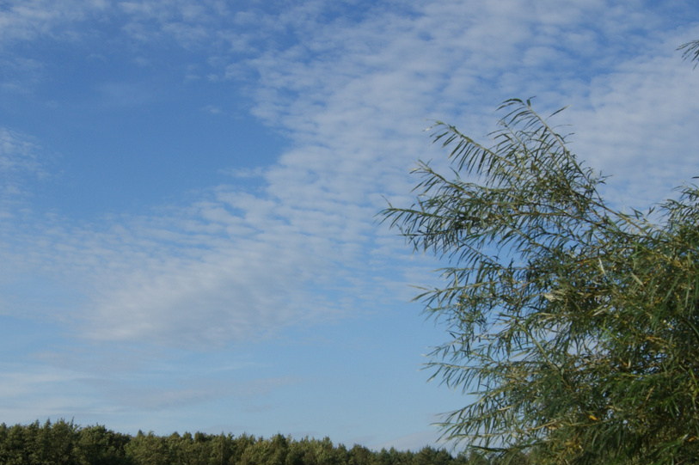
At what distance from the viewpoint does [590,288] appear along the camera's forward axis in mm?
7824

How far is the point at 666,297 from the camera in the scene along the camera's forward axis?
21.8ft

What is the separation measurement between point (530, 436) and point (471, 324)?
128 centimetres

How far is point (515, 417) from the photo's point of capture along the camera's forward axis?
776 centimetres

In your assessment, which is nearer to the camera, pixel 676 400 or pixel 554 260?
pixel 676 400

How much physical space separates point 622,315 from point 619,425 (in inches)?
35.9

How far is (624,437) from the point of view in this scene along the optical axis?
7208 millimetres

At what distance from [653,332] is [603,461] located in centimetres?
155

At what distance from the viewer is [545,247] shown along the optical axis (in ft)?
27.1

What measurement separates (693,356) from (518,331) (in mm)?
1642

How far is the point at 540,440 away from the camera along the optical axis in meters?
7.69

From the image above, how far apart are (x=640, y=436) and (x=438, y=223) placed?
9.02ft

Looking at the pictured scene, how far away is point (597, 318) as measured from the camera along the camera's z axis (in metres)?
7.47

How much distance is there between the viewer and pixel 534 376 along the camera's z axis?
25.3 ft

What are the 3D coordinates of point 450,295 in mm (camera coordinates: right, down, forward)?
(993, 641, 8523)

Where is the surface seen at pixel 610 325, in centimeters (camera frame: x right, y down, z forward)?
(217, 79, 723)

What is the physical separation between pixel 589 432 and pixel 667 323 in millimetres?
1098

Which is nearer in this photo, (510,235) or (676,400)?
(676,400)

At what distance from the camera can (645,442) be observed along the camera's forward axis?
291 inches

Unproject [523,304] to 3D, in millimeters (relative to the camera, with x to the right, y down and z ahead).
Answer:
(1672, 715, 8323)
